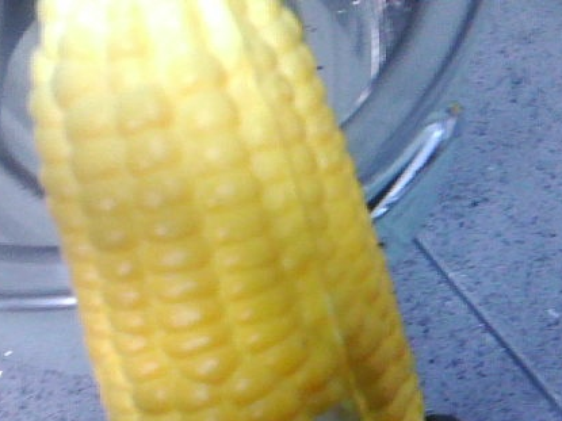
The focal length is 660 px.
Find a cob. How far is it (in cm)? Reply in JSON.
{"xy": [249, 352], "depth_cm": 8.1}
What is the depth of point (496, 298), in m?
0.284
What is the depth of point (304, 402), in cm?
8.4
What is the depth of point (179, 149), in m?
0.076
